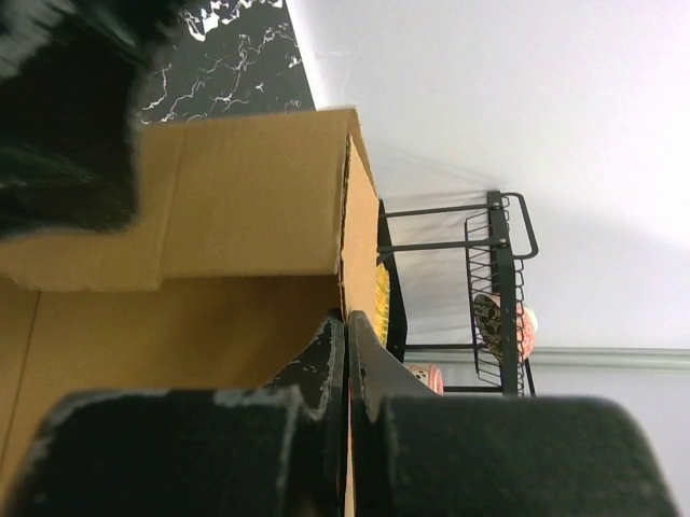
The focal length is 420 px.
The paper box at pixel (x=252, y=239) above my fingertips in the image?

Yes

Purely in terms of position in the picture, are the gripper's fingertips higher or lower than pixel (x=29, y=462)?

Higher

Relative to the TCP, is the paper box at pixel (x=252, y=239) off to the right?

No

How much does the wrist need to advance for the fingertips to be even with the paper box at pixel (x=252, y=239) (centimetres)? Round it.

1 centimetre

